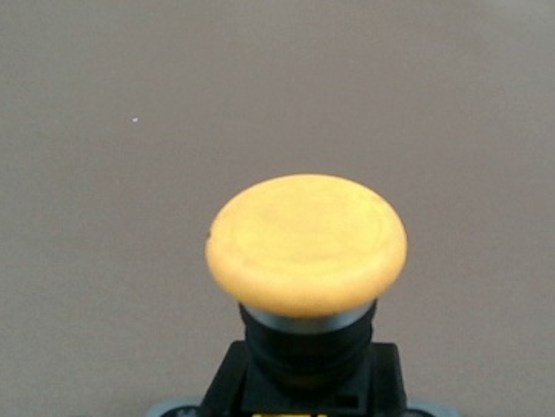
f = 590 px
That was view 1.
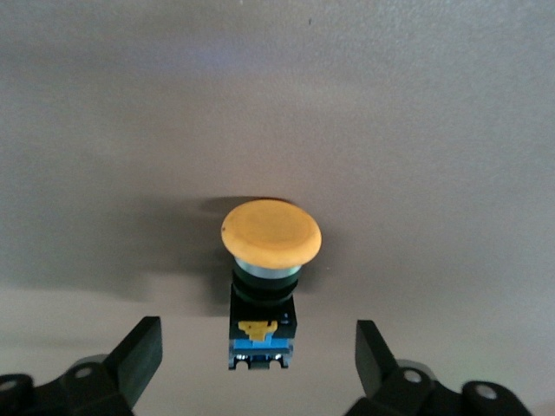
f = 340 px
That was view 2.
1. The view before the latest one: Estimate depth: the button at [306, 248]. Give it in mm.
It's roughly 104 mm from the lens.
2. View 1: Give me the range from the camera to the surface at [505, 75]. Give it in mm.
Depth: 312 mm.
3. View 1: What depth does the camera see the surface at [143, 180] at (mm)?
Roughly 254 mm from the viewpoint.
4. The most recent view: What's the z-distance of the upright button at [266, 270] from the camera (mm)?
About 123 mm.
